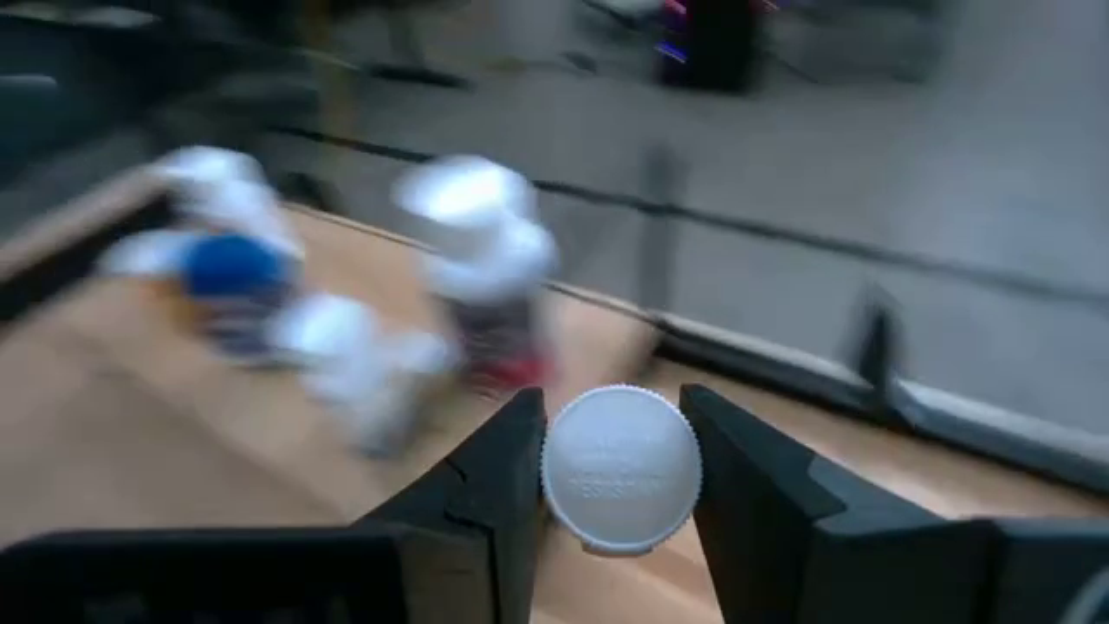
**Would you mind estimating how wide the white-capped bottle is?
A. 14 mm
B. 26 mm
C. 7 mm**
B.

**Where along the depth axis is the white-capped bottle, counting from the camera?
A. 90 mm
B. 62 mm**
A.

